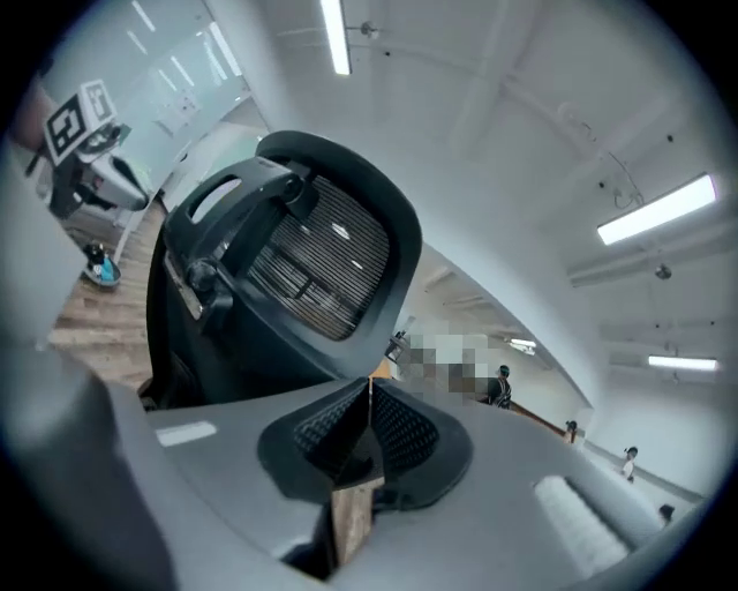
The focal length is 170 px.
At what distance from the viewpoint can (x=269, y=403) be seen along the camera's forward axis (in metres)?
0.068

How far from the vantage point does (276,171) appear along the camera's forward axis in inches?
4.85

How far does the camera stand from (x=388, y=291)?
19.4 centimetres

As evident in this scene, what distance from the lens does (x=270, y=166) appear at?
0.124m
